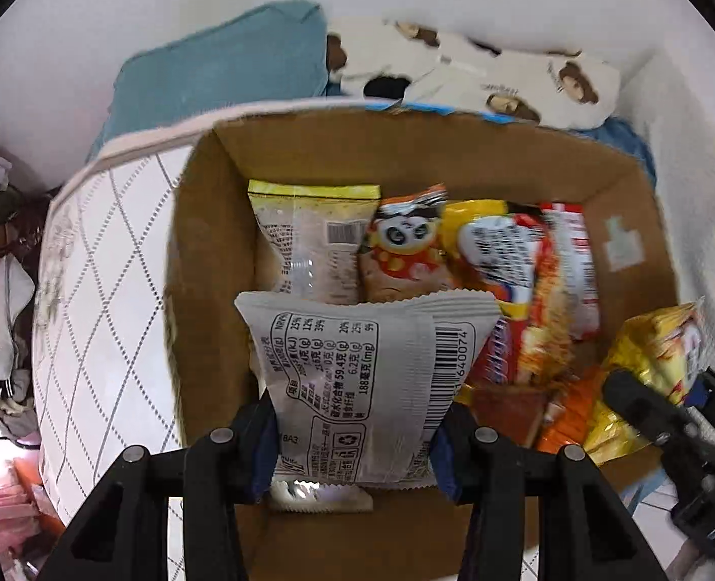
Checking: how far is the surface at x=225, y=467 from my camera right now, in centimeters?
6.4
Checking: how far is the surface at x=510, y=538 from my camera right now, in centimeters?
4.1
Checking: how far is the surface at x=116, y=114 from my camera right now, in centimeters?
63.4
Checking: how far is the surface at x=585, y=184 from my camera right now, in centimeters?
22.0
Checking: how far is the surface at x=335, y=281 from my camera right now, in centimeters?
18.8
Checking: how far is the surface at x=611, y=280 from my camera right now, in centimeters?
22.9
